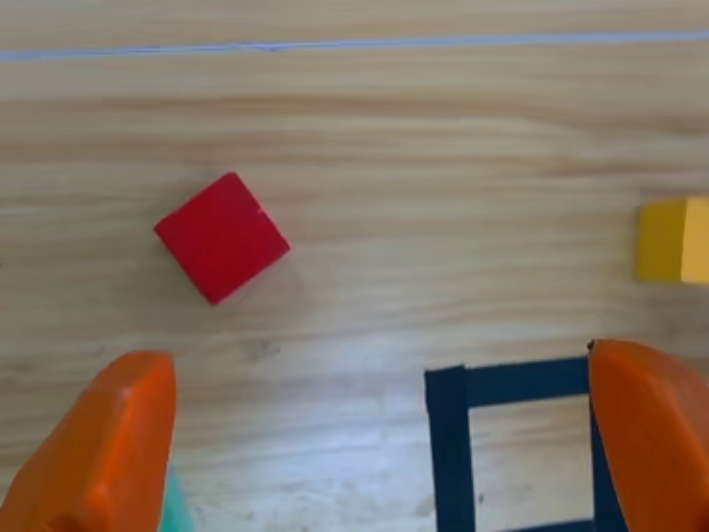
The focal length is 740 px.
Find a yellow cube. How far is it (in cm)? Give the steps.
Location: (702, 240)
Edge pixels: (698, 285), (702, 197)
Size in pixels = sqrt((702 - 698)**2 + (285 - 197)**2) = 88 px
Physical size ~ 3.9 cm
Distance = focal length * physical size / size in pixels = 740 * 3.9 / 88 = 32.8 cm
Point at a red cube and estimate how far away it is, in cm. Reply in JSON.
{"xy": [225, 236], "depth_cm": 29.6}
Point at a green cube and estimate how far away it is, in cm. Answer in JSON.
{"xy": [174, 523], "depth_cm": 30.3}
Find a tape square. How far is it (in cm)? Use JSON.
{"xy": [448, 458], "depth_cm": 35.6}
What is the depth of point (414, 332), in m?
0.350
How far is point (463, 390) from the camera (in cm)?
35.5
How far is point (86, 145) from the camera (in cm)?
32.5
